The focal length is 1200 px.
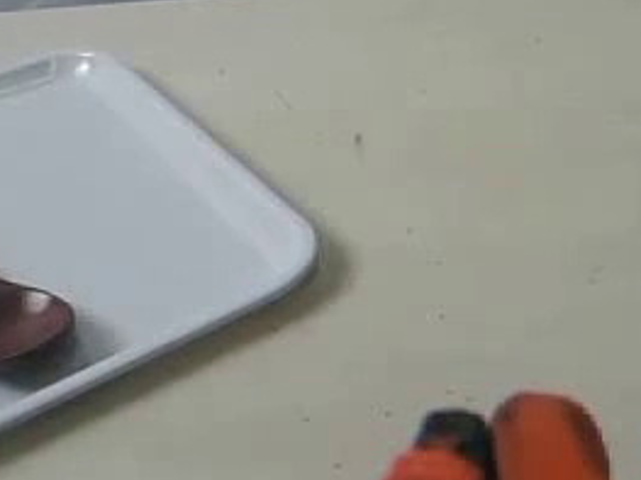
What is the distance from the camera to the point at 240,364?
0.426 m

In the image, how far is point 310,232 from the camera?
18.54 inches

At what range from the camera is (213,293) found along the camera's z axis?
45.8 centimetres

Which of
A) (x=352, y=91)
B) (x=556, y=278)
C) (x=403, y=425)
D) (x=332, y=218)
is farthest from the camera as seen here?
(x=352, y=91)

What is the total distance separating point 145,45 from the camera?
653 millimetres

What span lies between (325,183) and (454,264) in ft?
0.276

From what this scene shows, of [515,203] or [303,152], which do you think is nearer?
[515,203]

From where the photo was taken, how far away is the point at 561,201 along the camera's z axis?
475 millimetres

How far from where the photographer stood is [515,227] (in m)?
0.465

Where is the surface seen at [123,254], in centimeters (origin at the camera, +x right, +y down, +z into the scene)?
(-7.7, 0.5, 48.9)

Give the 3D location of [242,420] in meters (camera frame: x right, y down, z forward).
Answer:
(-0.025, 0.058, 0.403)

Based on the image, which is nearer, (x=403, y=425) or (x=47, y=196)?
(x=403, y=425)

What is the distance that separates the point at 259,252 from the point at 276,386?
7.7 cm

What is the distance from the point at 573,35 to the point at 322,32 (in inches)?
5.27

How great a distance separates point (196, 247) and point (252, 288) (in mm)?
41

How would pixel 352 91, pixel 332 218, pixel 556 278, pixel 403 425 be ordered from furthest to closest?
pixel 352 91
pixel 332 218
pixel 556 278
pixel 403 425

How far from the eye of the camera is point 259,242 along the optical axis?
18.96 inches

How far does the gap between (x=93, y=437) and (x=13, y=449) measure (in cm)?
2.5

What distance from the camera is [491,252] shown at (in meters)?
0.454

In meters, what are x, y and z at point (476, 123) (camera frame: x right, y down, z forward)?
(0.070, -0.053, 0.535)

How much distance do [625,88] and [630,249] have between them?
4.92 inches

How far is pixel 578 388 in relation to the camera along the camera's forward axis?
1.269ft

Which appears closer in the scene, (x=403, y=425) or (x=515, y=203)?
(x=403, y=425)
